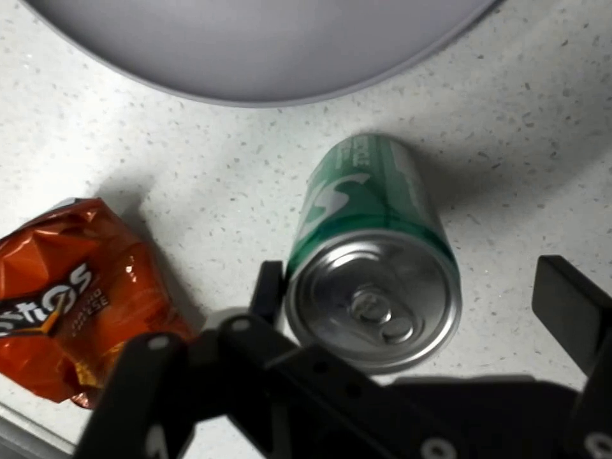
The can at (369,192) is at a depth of 15.5 cm.
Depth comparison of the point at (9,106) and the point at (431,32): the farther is the point at (9,106).
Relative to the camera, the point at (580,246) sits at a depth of 23.5 cm.
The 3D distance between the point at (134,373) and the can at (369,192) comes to 9.2 cm.
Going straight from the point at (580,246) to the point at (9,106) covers 30.1 cm.
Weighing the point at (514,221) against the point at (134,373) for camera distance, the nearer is the point at (134,373).
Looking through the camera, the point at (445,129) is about 21.8 cm away.
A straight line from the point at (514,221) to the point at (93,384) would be 25.5 cm long.
